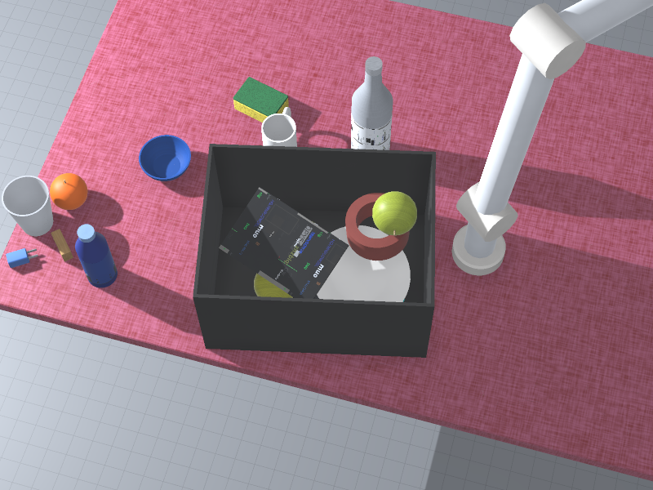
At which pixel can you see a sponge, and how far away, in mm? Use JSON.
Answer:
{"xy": [259, 100], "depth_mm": 2418}

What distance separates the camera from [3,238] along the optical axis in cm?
316.4

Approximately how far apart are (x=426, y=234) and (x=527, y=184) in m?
0.260

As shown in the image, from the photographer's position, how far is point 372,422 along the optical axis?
9.590ft

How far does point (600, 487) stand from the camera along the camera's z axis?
2.845 m

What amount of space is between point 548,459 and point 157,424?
93.1cm

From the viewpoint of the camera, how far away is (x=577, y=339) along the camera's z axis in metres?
2.217

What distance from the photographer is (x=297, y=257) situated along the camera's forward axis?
212.4 cm

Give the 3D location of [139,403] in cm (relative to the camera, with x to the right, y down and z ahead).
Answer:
(-45.3, 38.2, 295.2)

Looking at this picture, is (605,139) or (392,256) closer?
(392,256)

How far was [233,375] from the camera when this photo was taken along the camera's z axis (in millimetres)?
2983

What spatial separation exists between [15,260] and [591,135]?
3.748 ft

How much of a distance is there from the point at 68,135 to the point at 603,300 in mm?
1091

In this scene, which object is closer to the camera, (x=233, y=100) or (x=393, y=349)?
(x=393, y=349)

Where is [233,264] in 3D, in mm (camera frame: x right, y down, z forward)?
(-174, 36, 2291)

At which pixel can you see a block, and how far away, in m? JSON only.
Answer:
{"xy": [62, 245], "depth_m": 2.285}

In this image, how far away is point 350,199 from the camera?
7.546 feet

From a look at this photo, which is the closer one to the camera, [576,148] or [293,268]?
[293,268]

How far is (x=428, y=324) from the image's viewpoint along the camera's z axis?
207.3 cm
